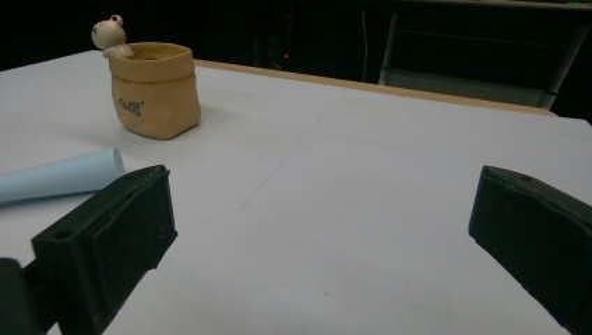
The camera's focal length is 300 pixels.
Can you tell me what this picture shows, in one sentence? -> Two dark gripper fingers reach over a white tabletop holding a tan sack-shaped pot with a small pale figure on its rim and a light blue tube, with a dark room behind.
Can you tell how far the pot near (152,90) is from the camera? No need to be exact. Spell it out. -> Two hundred seventy-one millimetres.
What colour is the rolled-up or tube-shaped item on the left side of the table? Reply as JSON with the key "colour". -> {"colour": "light blue"}
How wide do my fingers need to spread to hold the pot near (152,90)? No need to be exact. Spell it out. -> Seventy-eight millimetres.
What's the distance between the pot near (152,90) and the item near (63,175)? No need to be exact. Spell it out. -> One hundred one millimetres.
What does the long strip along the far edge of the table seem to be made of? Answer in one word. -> Wood
